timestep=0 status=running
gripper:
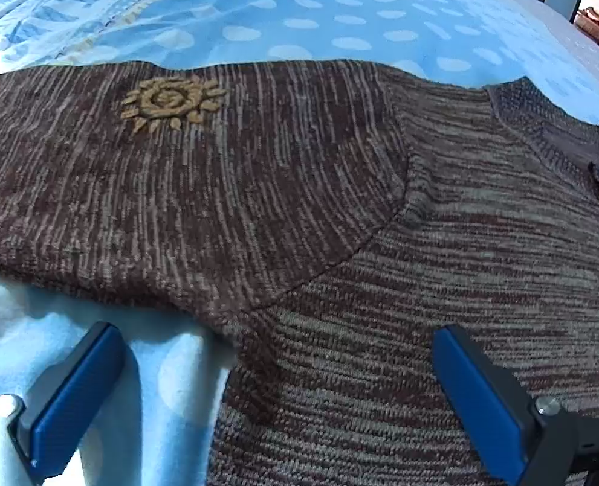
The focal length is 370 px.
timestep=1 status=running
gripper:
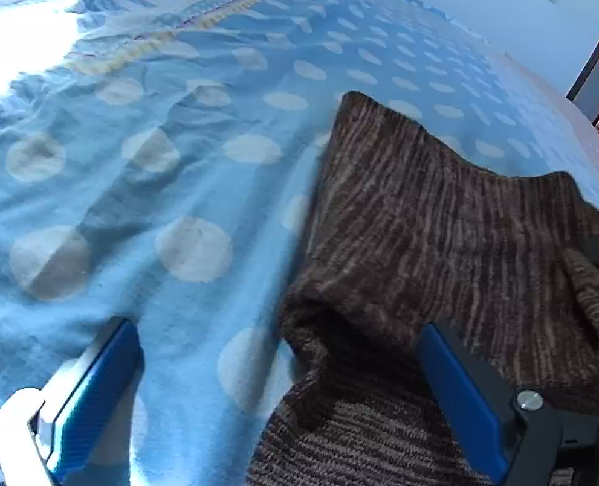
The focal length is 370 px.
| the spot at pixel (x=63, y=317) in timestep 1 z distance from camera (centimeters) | 10 |
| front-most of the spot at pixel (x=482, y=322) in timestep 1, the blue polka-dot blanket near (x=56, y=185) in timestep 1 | blue polka-dot blanket near (x=56, y=185) in timestep 1 |
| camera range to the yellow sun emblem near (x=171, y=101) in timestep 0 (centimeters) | 17 |
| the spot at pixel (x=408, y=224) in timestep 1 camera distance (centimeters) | 17 |
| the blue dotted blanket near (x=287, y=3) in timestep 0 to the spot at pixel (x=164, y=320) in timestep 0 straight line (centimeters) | 33 |
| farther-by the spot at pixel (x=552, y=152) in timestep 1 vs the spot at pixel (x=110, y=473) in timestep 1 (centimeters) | 30 |
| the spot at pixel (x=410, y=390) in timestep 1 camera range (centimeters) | 12 |
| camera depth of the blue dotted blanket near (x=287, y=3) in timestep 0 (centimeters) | 31 |
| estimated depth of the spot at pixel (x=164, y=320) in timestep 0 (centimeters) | 11 |
